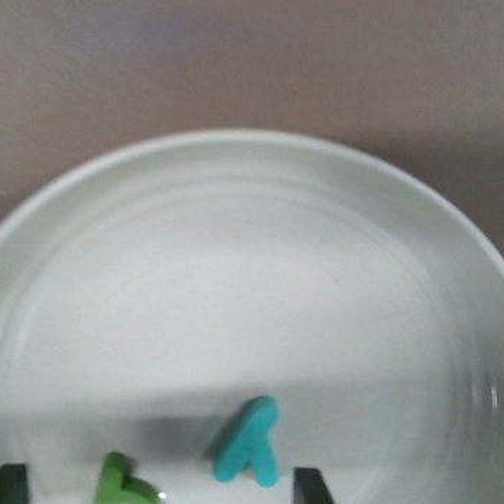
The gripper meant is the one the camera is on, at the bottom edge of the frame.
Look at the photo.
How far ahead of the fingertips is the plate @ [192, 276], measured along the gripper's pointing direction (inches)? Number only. 1.0
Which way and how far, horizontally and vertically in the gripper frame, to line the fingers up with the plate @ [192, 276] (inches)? 0.3 right, 2.4 up
